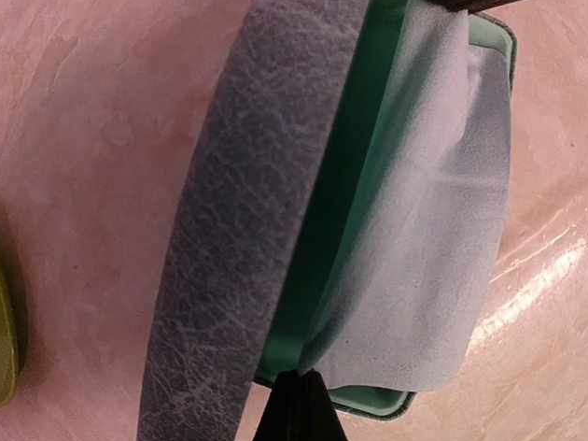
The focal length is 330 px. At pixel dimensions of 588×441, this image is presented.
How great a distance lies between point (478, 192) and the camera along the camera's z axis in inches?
4.37

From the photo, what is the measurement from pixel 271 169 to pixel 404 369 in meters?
0.110

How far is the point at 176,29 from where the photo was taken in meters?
0.130

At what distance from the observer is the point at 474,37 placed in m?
0.104

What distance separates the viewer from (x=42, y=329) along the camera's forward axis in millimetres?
145

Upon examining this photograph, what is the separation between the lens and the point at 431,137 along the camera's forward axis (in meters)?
0.107

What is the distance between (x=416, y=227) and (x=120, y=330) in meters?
0.139

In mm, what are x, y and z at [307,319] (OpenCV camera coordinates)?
(5, 38, 123)

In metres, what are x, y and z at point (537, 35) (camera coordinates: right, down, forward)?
(0.115, -0.088, 0.109)

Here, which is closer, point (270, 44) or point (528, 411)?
point (270, 44)

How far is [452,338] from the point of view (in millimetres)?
116

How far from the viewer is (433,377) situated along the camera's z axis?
0.117 metres

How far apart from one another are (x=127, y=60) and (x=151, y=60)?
0.59 inches

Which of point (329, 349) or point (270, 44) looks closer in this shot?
point (270, 44)

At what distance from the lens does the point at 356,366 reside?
11.8 cm

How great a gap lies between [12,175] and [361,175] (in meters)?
0.195

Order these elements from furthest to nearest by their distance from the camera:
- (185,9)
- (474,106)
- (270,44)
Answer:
(185,9) > (474,106) > (270,44)

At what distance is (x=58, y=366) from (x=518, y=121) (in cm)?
26.7

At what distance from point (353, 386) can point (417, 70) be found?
11.6 centimetres

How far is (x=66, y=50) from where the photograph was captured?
13.8 cm

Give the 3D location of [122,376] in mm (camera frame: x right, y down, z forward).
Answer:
(-87, 79, 139)

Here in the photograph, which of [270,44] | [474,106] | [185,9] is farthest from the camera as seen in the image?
[185,9]
